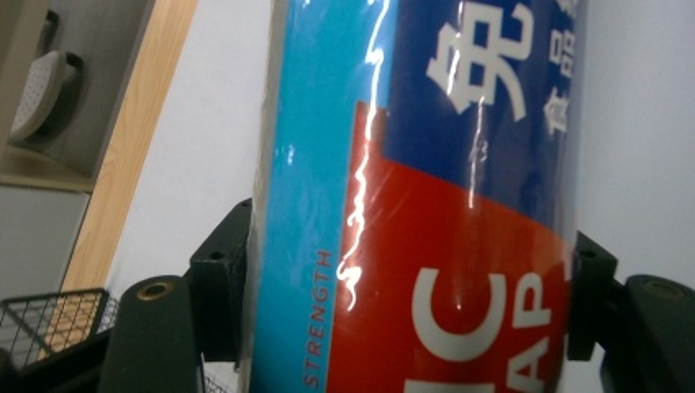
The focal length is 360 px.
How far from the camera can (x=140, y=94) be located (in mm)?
371

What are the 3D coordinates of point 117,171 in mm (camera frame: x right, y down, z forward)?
(-242, -27, 371)

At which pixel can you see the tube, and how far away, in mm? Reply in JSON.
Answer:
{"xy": [410, 203], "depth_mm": 54}

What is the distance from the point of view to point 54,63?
136.5cm

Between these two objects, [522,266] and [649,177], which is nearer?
[522,266]

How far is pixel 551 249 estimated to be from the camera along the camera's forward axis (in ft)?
0.199

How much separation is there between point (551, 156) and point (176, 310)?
0.070 metres

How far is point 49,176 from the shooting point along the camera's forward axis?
1.129 m

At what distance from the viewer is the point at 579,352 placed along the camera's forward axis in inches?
3.05

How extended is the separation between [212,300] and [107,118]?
4.882 feet

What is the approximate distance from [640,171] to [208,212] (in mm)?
285

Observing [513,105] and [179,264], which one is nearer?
[513,105]

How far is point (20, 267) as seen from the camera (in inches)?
42.17

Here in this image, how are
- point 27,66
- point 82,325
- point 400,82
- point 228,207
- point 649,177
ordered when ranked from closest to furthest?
point 400,82 < point 649,177 < point 228,207 < point 82,325 < point 27,66

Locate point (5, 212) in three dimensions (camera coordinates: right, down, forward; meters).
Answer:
(-0.973, 0.043, 1.006)

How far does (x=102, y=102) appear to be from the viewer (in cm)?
129.0

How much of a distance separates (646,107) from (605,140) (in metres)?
0.023

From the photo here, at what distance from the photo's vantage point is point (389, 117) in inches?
2.14
